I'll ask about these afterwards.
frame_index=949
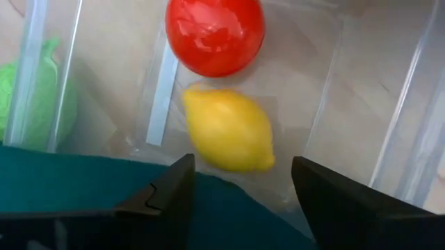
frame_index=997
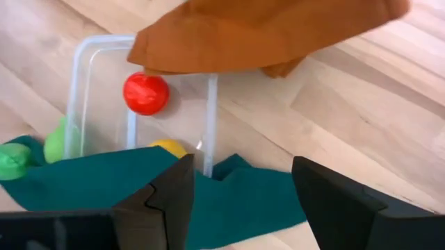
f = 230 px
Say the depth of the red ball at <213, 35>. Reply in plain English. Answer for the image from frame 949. The depth is 0.111 m.
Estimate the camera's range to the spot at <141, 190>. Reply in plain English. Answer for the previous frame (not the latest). About 0.069 m from the camera.
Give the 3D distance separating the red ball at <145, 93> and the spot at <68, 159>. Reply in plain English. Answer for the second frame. Best guess: 0.110 m.
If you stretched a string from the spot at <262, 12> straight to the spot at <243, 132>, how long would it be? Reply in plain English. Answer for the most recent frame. roughly 0.147 m
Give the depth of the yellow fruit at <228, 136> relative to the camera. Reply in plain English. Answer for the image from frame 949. Roughly 0.122 m from the viewpoint.
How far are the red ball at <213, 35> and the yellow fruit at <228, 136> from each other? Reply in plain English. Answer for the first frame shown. It comes to 0.052 m.
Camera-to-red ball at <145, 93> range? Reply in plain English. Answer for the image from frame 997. I'd estimate 0.269 m.
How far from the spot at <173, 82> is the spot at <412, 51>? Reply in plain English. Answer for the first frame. About 0.156 m, straight-line.
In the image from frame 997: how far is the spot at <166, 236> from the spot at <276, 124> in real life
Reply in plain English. 0.238 m
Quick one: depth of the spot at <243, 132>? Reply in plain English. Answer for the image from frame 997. Around 0.289 m.
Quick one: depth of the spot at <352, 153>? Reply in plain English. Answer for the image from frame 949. The camera is 0.147 m from the spot at <352, 153>.
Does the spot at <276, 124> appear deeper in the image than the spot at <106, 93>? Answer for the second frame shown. no
